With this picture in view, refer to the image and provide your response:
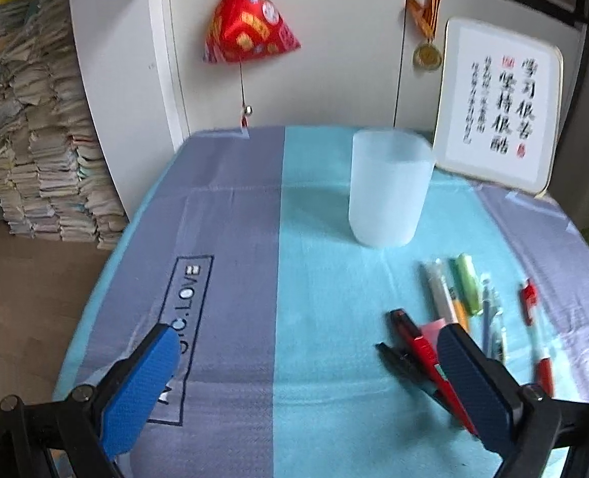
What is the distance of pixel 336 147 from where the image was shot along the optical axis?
44.6 cm

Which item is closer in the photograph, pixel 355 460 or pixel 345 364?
pixel 355 460

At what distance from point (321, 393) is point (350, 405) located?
2.1 cm

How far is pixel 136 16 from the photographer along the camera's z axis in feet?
1.548

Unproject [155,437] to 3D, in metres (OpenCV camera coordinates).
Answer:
(-0.096, 0.134, 0.163)

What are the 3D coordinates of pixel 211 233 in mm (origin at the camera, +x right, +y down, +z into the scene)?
(-86, -6, 312)

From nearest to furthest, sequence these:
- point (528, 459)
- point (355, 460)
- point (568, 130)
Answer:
point (528, 459), point (355, 460), point (568, 130)

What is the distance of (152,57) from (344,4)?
1.395 feet

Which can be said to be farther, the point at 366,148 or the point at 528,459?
the point at 366,148

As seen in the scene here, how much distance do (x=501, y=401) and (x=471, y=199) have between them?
1.127 feet

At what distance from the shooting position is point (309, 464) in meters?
0.154

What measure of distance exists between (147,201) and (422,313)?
1.095ft

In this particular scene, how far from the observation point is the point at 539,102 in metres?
0.308

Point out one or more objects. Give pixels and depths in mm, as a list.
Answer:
- red pouch [248,24]: 442 mm
- frosted translucent cup [388,187]: 244 mm

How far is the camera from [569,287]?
232 millimetres

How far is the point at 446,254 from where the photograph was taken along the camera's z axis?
28.0cm

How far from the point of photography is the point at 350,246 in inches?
11.56

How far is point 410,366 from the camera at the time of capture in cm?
19.1
